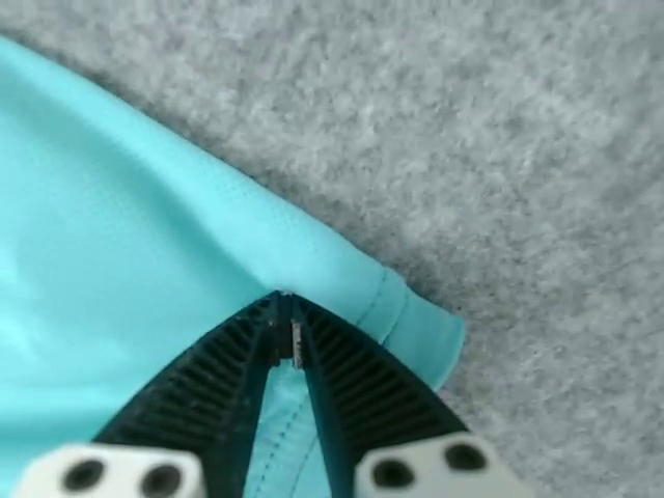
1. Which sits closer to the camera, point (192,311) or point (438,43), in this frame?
Point (438,43).
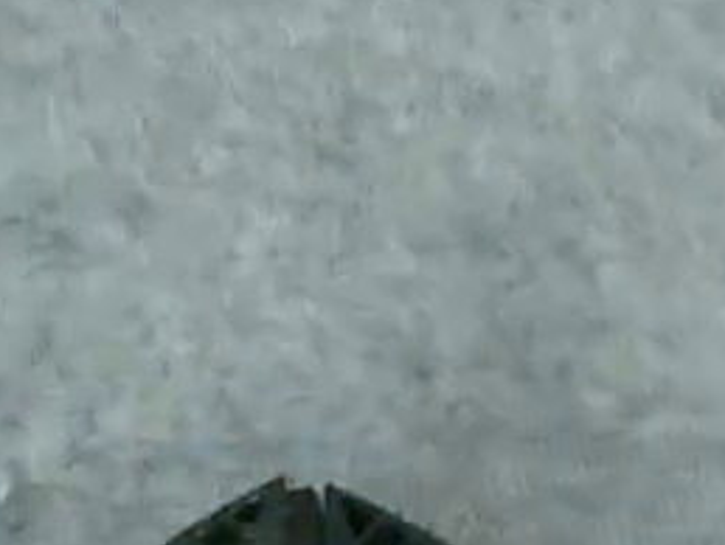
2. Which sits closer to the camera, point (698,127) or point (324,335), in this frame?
Point (324,335).
